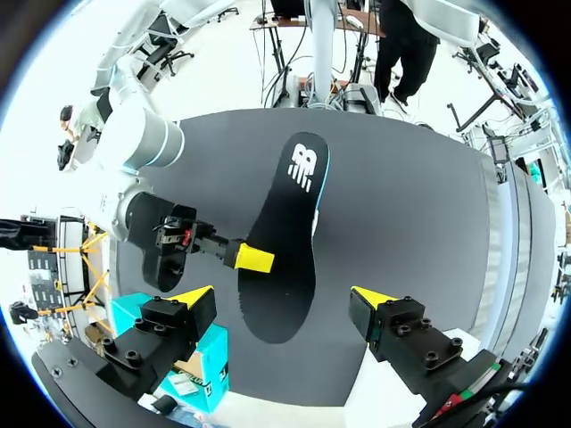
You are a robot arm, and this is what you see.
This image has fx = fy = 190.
Query: Estimate how far pixel x=301, y=268 lies from pixel x=253, y=106 in the physical scene. (Unit: centimeters) Roughly is fine. Return JSON.
Result: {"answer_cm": 166}
Query: Now find how far pixel x=203, y=117 is from pixel x=236, y=272. (Unit: centimeters) Roughly is fine. Return JSON.
Result: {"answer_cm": 54}
Query: depth of pixel x=203, y=117 relative to pixel x=204, y=370, how much more
(Unit: centimeters) Roughly is fine. Return JSON.
Result: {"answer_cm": 25}
Query: Give me the range from the camera to pixel x=301, y=268. (Unit: centimeters) Roughly is fine. Return JSON.
Result: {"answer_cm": 20}
Query: Estimate the distance between the camera and pixel x=236, y=272. (Unit: centimeters) Roughly is fine. Return JSON.
Result: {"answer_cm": 49}
Query: Please tell me the depth of pixel x=219, y=167 as seen from the camera. (Unit: centimeters) Roughly is fine. Return JSON.
Result: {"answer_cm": 53}
